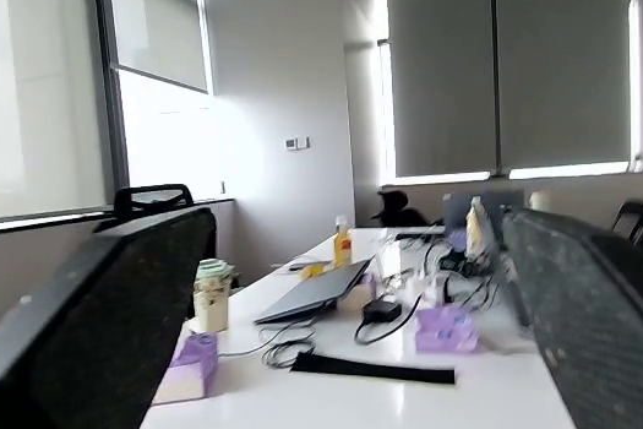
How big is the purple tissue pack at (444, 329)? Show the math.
Physical span: about 10.4 cm
Endpoints: (418, 329), (474, 329)
Span in pixels = 474 - 418 = 56 px
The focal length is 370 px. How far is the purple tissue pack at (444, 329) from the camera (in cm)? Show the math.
Distance from the camera = focal length * physical span / span in pixels = 370 * 10.4 / 56 = 68.7 cm
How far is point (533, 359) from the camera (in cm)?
64.7
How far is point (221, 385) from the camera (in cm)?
62.6
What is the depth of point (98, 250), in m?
0.067
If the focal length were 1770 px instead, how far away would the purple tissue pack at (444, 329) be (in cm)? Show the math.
Distance from the camera = focal length * physical span / span in pixels = 1770 * 10.4 / 56 = 328.7 cm
